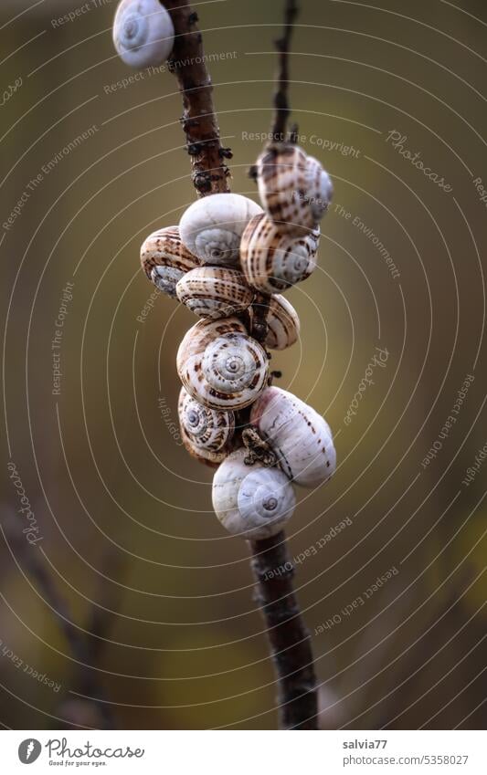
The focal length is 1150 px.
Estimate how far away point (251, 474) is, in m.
0.181
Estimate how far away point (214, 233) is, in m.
0.170
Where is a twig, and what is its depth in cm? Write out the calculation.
Location: (285, 633)
Endpoints: (267, 539), (303, 728)
Size in the image = sqrt((303 - 267)**2 + (728 - 539)**2) = 192 px
Real size ~ 3.2 cm
Depth = focal length * real size / size in the image = 1150 * 3.2 / 192 = 19.2 cm
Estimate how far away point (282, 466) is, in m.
0.182
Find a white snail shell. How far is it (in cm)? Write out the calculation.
Location: (295, 436)
Endpoints: (264, 391), (326, 479)
Size in the image = sqrt((326 - 264)**2 + (479 - 391)**2) = 108 px
Real size ~ 1.7 cm
Depth = focal length * real size / size in the image = 1150 * 1.7 / 108 = 18.1 cm
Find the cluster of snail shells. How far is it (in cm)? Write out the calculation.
Location: (223, 341)
Endpoints: (253, 539), (261, 155)
Size in the image = sqrt((261 - 253)**2 + (539 - 155)**2) = 384 px
Real size ~ 5.8 cm
Depth = focal length * real size / size in the image = 1150 * 5.8 / 384 = 17.4 cm
